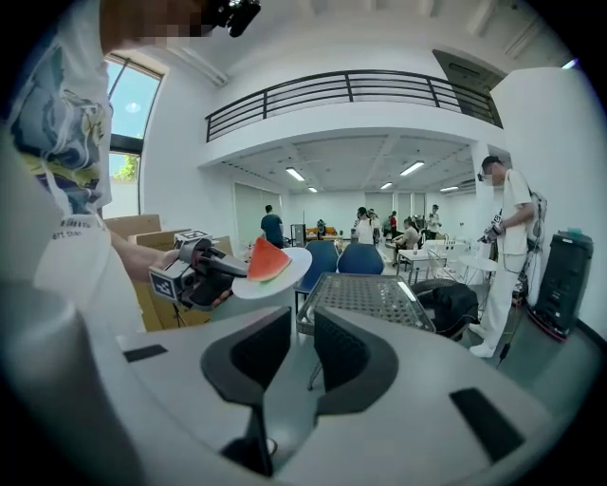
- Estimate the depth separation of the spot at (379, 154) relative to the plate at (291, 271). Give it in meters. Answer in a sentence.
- The spot at (379, 154) is farther from the camera than the plate at (291, 271) by 2.59 meters.
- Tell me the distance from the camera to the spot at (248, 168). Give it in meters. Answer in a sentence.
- Looking through the camera, the spot at (248, 168) is about 3.85 meters away.
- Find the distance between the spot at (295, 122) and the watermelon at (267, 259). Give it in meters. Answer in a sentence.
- The distance from the spot at (295, 122) to the watermelon at (267, 259) is 2.45 meters.
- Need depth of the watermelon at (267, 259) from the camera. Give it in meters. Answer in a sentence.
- Seen from the camera, the watermelon at (267, 259) lies at a depth of 0.23 meters.
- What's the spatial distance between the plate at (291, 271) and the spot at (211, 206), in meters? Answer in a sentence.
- From the plate at (291, 271) to the spot at (211, 206) it is 3.57 meters.
